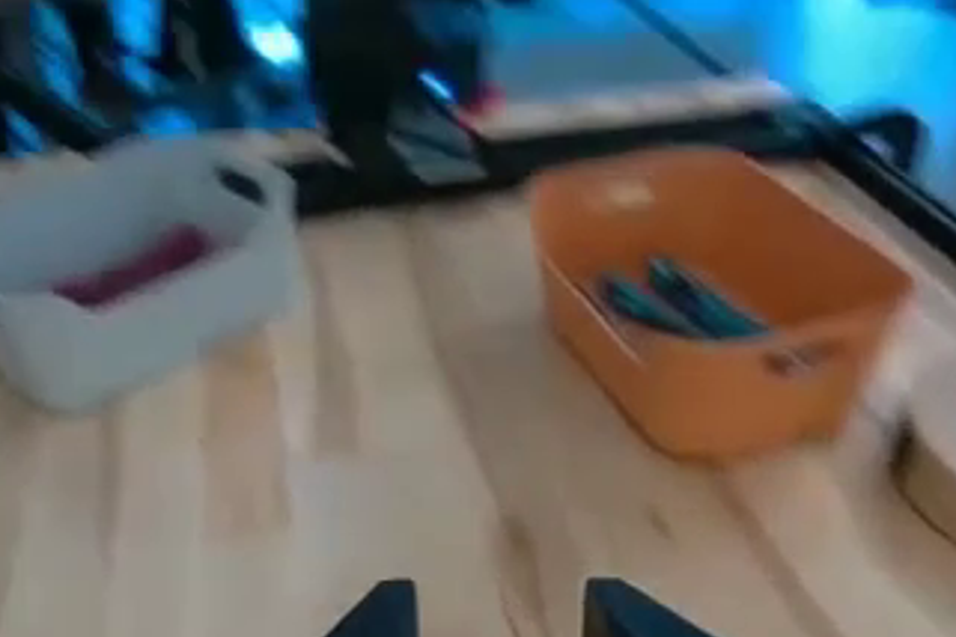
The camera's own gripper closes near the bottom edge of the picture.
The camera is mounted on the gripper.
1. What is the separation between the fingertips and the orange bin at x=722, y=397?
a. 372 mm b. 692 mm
a
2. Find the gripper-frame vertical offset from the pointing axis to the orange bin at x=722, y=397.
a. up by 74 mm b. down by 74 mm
b
